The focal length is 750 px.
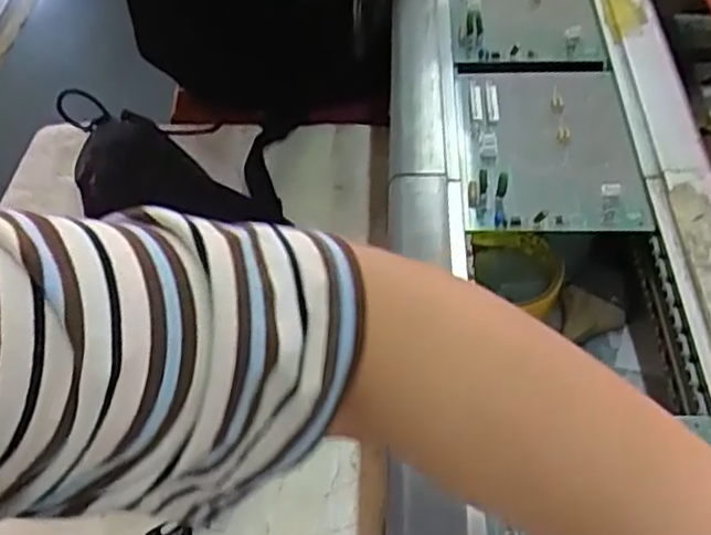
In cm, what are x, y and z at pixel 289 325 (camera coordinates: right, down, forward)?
(-2.2, 2.0, 25.5)

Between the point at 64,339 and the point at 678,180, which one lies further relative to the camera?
the point at 678,180

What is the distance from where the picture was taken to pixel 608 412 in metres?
0.261

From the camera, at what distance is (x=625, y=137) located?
21.17 inches

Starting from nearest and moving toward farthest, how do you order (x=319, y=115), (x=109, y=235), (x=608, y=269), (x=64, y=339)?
(x=64, y=339), (x=109, y=235), (x=608, y=269), (x=319, y=115)

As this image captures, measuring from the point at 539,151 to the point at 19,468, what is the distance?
41.9 centimetres

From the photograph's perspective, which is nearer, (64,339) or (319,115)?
(64,339)

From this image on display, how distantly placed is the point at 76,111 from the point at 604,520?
0.747 m

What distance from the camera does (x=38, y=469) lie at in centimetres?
23.6

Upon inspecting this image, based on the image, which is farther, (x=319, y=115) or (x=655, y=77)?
(x=319, y=115)

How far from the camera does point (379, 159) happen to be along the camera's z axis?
0.905 m

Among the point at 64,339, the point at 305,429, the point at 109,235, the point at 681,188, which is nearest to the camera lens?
the point at 64,339

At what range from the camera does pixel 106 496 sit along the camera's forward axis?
26.7cm

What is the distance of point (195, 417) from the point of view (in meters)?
0.249

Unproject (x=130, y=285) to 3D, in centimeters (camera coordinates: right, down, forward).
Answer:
(-7.0, 0.6, 23.4)

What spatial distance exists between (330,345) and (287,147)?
66.5 centimetres

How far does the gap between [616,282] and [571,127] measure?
0.118m

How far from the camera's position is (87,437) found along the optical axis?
9.02 inches

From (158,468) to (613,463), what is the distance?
0.158 metres

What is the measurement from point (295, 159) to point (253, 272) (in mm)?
667

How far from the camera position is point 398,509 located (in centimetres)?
35.0

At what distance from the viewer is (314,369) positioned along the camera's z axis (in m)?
0.260

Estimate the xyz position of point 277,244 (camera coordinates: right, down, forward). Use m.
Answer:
(-0.029, -0.008, 0.274)
